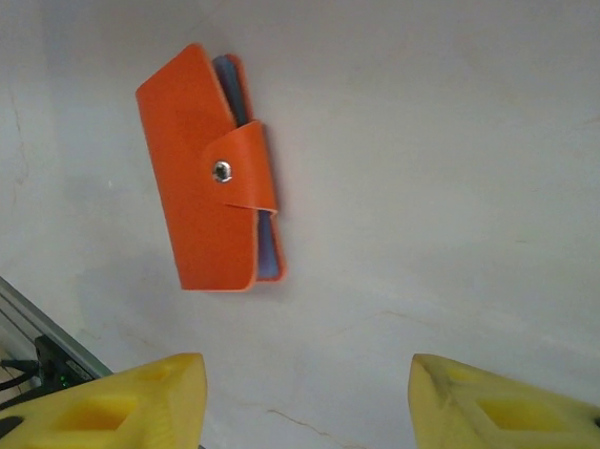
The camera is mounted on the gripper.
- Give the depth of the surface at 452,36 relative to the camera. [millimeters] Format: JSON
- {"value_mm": 118}
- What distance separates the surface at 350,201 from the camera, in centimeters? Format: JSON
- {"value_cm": 15.4}
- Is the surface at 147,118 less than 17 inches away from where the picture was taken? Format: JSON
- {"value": true}
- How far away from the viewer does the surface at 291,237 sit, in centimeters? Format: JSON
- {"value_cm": 17.7}
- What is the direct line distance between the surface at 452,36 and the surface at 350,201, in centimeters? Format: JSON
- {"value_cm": 6.3}
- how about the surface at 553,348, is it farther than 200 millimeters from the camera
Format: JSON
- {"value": false}
